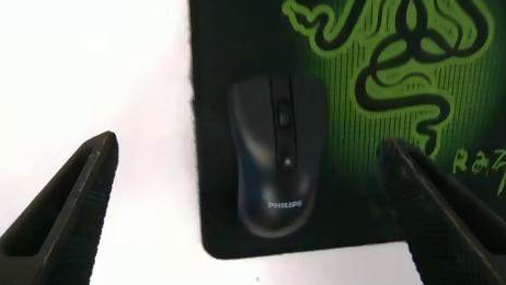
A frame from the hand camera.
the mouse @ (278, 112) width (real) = 56 mm
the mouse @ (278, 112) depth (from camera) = 223 mm
